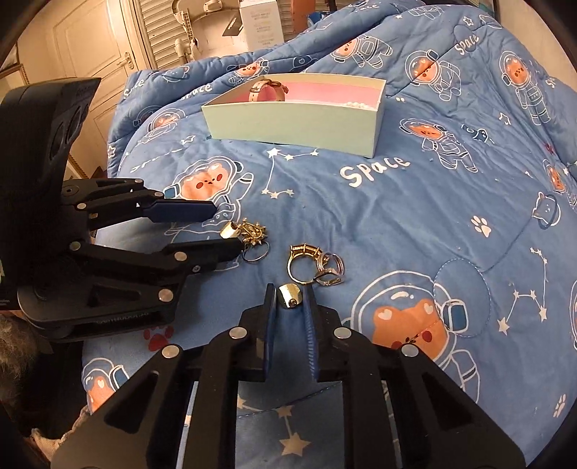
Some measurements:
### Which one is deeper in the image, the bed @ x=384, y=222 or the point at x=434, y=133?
The point at x=434, y=133

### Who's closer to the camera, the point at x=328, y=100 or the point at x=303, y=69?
The point at x=328, y=100

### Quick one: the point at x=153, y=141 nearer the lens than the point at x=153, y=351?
No

